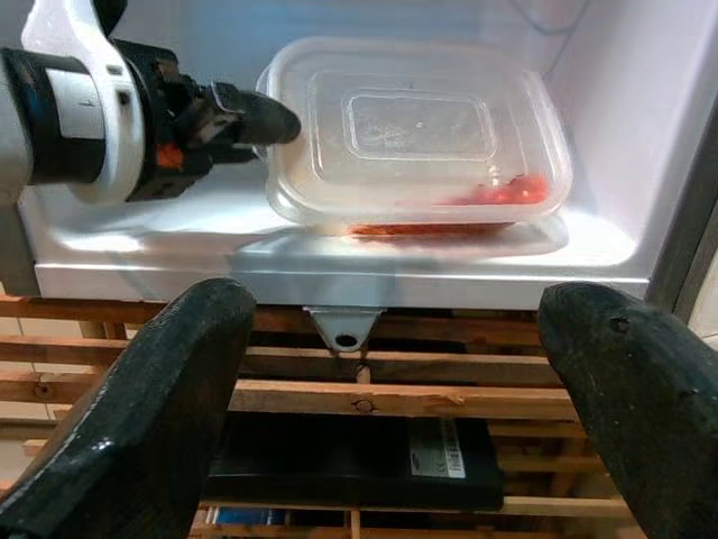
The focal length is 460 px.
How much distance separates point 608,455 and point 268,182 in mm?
235

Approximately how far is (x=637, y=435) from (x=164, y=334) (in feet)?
0.248

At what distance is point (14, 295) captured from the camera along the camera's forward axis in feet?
0.860

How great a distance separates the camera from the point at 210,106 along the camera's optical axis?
0.192 meters

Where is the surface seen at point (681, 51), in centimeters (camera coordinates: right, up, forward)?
(15.3, 10.3, 21.5)

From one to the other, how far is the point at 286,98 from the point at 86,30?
0.125 metres

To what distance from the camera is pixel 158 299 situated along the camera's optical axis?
265mm

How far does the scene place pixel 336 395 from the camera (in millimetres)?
238

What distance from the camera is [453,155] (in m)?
0.297

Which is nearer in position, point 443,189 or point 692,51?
point 692,51

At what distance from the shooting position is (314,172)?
0.277m

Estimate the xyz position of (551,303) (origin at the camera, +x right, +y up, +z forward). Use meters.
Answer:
(0.040, -0.008, 0.095)

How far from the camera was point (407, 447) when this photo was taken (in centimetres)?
34.3

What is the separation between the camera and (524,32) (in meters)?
0.374

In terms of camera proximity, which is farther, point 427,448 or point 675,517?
point 427,448

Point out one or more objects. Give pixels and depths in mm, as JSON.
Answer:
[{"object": "open fridge", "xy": [336, 264], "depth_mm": 261}]

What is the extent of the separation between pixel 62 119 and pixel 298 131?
138mm

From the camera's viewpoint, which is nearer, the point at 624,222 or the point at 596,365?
the point at 596,365
